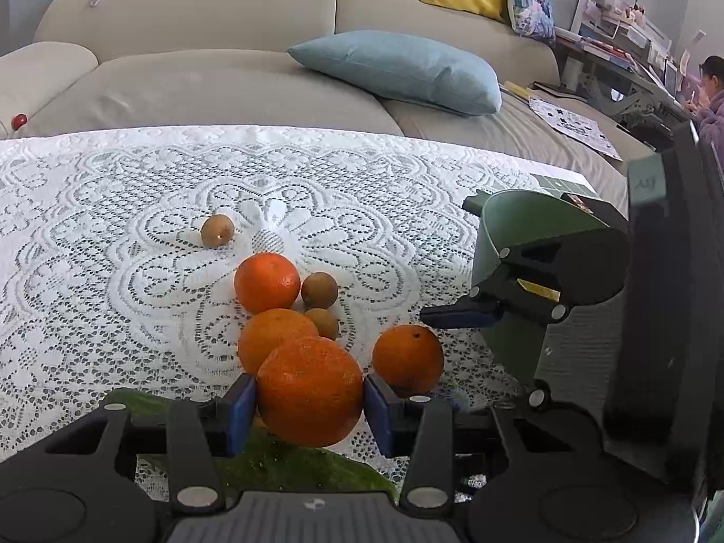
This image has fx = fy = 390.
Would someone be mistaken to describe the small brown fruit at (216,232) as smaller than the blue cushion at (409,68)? No
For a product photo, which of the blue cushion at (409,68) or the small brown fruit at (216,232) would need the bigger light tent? The blue cushion
